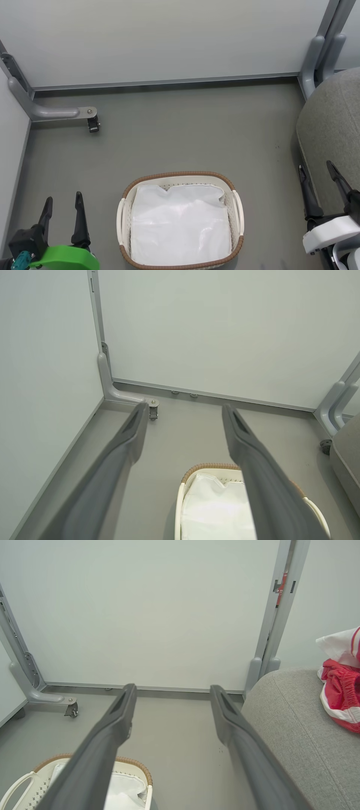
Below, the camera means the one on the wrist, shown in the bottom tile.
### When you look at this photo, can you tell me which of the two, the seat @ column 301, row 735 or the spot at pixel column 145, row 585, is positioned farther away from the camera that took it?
spot at pixel column 145, row 585

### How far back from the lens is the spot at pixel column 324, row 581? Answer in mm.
614

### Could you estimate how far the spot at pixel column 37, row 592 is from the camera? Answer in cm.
68.4

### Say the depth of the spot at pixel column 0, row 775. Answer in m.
0.546

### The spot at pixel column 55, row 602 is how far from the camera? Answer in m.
0.701

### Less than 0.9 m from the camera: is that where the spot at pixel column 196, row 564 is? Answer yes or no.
yes

